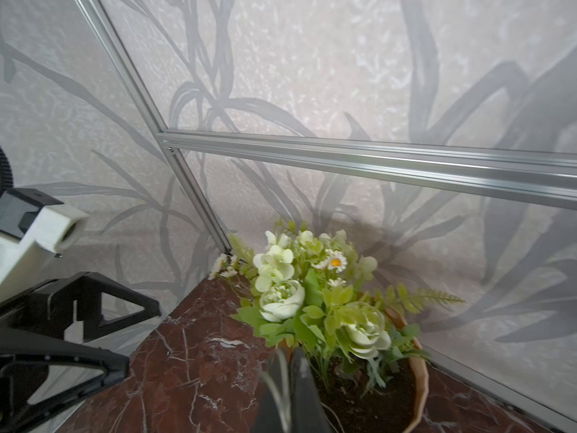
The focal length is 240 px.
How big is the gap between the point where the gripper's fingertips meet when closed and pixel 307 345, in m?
0.198

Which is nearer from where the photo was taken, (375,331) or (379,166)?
(375,331)

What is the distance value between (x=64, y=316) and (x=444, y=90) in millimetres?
417

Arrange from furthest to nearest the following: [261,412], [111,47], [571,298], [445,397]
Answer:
[111,47], [445,397], [571,298], [261,412]

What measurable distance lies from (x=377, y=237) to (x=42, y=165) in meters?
0.662

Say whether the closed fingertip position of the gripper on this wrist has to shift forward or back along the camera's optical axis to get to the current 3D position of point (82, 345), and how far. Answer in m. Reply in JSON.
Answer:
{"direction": "forward", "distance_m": 0.071}

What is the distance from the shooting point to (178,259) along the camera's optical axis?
29.70 inches

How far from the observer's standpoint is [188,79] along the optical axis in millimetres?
459

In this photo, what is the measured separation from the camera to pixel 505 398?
399mm

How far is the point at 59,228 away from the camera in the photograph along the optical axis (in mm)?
187

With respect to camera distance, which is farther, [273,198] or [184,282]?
[184,282]

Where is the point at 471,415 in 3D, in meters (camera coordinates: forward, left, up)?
(0.391, -0.295, -0.299)

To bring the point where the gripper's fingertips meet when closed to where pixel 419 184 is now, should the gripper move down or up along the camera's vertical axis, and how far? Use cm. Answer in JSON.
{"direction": "up", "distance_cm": 8.3}

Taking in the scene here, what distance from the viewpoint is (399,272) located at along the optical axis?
16.74 inches

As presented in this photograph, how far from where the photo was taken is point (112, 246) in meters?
0.611

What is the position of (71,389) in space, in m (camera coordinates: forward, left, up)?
(0.165, 0.150, -0.111)

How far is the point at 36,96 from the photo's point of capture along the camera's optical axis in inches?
18.09

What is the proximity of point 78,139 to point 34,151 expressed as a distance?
7.3 centimetres

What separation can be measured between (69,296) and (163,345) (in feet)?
1.569

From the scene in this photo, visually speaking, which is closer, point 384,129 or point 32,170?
point 384,129

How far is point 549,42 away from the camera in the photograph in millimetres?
182

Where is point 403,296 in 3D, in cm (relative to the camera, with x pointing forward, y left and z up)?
(28.7, -13.6, -8.8)

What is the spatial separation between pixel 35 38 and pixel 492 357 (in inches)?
37.68

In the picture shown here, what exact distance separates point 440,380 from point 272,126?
50.9 centimetres

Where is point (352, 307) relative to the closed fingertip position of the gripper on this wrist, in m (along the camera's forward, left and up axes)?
(0.149, -0.064, -0.034)

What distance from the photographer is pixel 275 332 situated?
26.4 cm

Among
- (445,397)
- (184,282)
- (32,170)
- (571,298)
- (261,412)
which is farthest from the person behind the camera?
(184,282)
